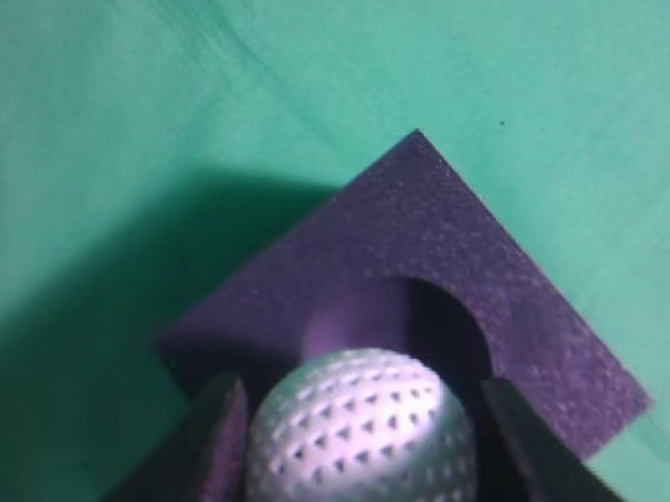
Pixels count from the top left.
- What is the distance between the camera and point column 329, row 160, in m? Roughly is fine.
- 0.25 m.
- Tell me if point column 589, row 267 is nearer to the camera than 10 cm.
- No.
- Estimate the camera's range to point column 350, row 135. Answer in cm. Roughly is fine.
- 25 cm.
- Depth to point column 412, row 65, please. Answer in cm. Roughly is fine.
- 25 cm.
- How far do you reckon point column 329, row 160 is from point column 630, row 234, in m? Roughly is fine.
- 0.10 m.
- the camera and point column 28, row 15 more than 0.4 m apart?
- No.
